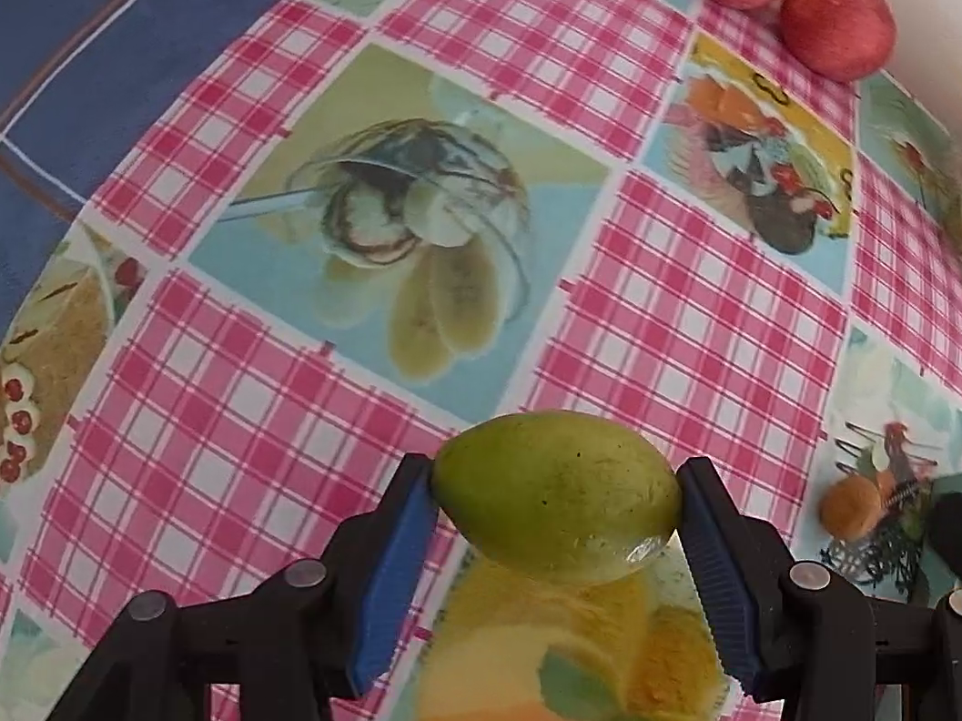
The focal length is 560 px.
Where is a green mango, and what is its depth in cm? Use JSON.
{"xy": [563, 497], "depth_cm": 10.0}
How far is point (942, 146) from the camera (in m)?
0.35
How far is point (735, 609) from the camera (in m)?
0.07
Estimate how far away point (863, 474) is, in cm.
21.6
